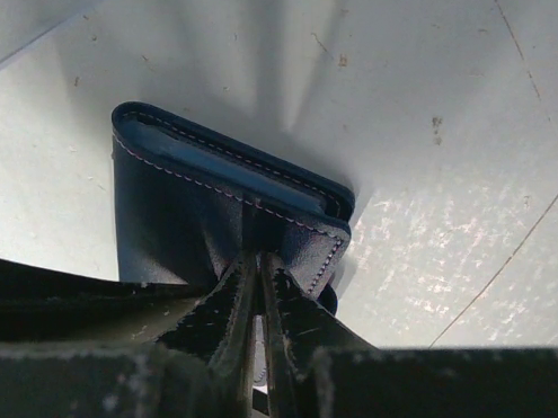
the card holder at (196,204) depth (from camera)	14.2cm
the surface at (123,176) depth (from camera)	14.6cm
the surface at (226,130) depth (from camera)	13.8cm
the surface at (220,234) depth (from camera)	14.7cm
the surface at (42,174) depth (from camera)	19.5cm
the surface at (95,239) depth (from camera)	21.4cm
